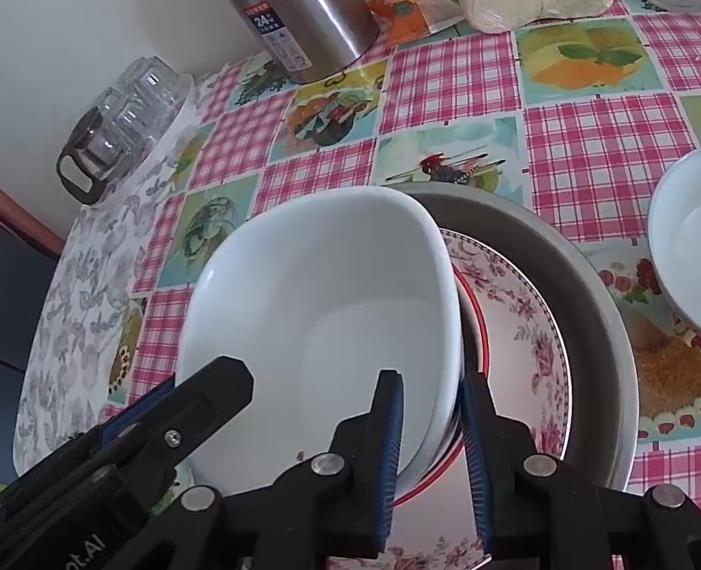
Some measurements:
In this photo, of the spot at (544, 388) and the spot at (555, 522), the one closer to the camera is the spot at (555, 522).
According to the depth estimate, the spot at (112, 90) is 23.8 inches from the camera.
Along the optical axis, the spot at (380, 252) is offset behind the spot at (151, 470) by 2.4 inches.
